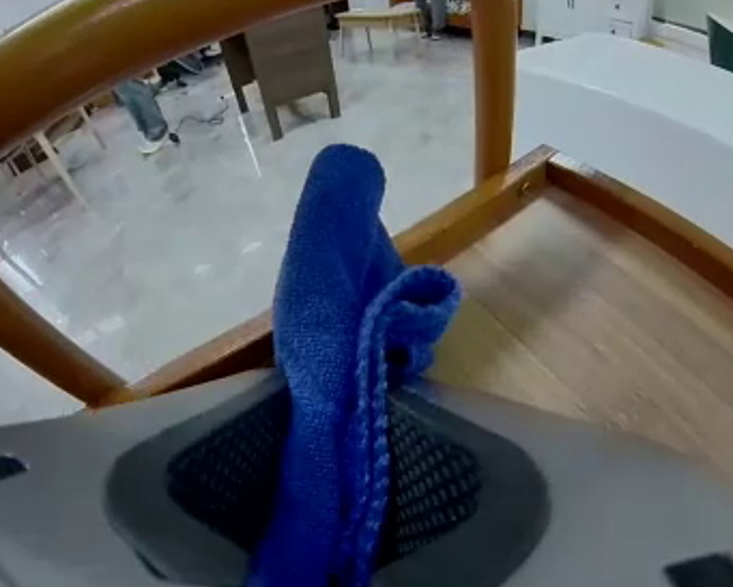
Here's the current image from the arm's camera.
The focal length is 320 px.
**Report the depth value at the cloth @ (334,379). Tell me briefly.**
Approximately 0.09 metres.

**Estimate how far from the lens point (72,203) is. Tell me briefly.**
Somewhere near 1.57 metres.

**If you measured from the camera, how much farther would point (325,125) be than point (396,188)? Tell me briefly.**
0.44 metres behind.

**point (282,84) further than 2 metres from cam
Reply YES or NO.**
NO.

